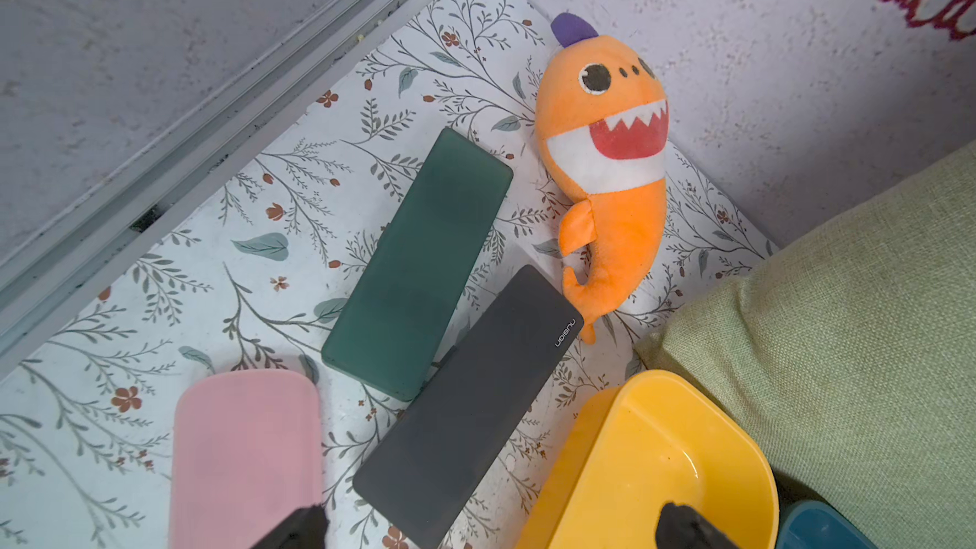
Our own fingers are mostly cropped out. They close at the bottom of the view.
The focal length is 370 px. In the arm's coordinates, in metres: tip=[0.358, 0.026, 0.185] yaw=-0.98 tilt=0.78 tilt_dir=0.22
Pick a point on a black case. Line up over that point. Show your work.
Black case: pixel (420, 476)
Spot straight below the gripper: (422, 461)
Offset right in the image ≈ -0.001 m
Offset up in the image ≈ -0.008 m
Image right, in the arm's axes = (cos(yaw), sin(yaw)) = (cos(-0.98), sin(-0.98)) = (0.557, -0.830)
Image up, in the arm's axes = (-sin(yaw), cos(yaw)) = (0.830, 0.557)
Move = offset right × image right + offset up × image up = -0.001 × (0.557, -0.830) + (-0.008) × (0.830, 0.557) = (-0.007, -0.004) m
Goal = tip + move = (0.358, 0.026) + (-0.007, -0.004) = (0.351, 0.022) m
Length of the move = √((-0.007)² + (-0.004)²) = 0.008 m
Lined up before moving (within 0.02 m)? 0.008 < 0.02, so yes
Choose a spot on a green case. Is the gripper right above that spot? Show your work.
Green case: pixel (391, 326)
Spot straight below the gripper: (422, 461)
Offset right in the image ≈ -0.025 m
Offset up in the image ≈ 0.082 m
Image right, in the arm's axes = (cos(yaw), sin(yaw)) = (cos(-0.98), sin(-0.98)) = (0.557, -0.830)
Image up, in the arm's axes = (-sin(yaw), cos(yaw)) = (0.830, 0.557)
Move = offset right × image right + offset up × image up = -0.025 × (0.557, -0.830) + 0.082 × (0.830, 0.557) = (0.054, 0.066) m
Goal = tip + move = (0.358, 0.026) + (0.054, 0.066) = (0.412, 0.092) m
Length of the move = √(0.054² + 0.066²) = 0.085 m
Lined up (within 0.02 m)? 0.085 ≥ 0.02, so no
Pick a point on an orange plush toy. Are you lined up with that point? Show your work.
Orange plush toy: pixel (600, 99)
Spot straight below the gripper: (422, 461)
Offset right in the image ≈ 0.107 m
Offset up in the image ≈ 0.235 m
Image right, in the arm's axes = (cos(yaw), sin(yaw)) = (cos(-0.98), sin(-0.98)) = (0.557, -0.830)
Image up, in the arm's axes = (-sin(yaw), cos(yaw)) = (0.830, 0.557)
Move = offset right × image right + offset up × image up = 0.107 × (0.557, -0.830) + 0.235 × (0.830, 0.557) = (0.255, 0.042) m
Goal = tip + move = (0.358, 0.026) + (0.255, 0.042) = (0.613, 0.068) m
Length of the move = √(0.255² + 0.042²) = 0.258 m
Lined up (within 0.02 m)? 0.258 ≥ 0.02, so no
